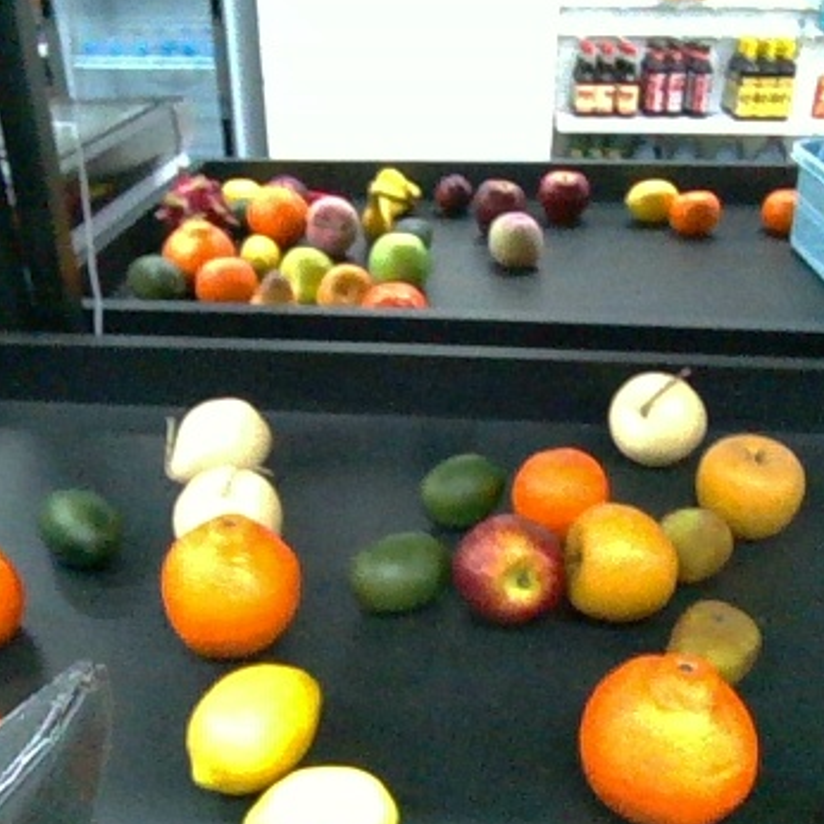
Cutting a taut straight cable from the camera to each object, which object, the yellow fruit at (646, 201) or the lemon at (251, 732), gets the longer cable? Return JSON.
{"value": "the yellow fruit"}

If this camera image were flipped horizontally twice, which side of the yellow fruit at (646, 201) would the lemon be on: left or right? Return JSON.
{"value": "left"}

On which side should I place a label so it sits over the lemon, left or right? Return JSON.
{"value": "left"}

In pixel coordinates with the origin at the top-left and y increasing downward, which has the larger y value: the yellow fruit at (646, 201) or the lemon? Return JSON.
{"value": "the lemon"}

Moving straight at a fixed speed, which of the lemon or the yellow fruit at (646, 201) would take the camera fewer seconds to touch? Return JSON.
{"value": "the lemon"}

